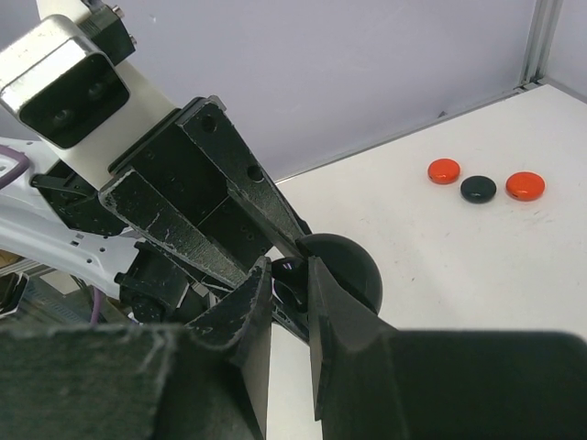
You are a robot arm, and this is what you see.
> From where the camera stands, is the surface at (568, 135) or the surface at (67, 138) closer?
the surface at (67, 138)
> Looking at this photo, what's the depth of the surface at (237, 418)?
2.5 inches
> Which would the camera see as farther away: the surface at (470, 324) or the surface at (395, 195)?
the surface at (395, 195)
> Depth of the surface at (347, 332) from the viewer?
2.9 inches
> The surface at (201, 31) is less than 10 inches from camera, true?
no
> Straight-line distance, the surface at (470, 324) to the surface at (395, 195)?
9.4 inches
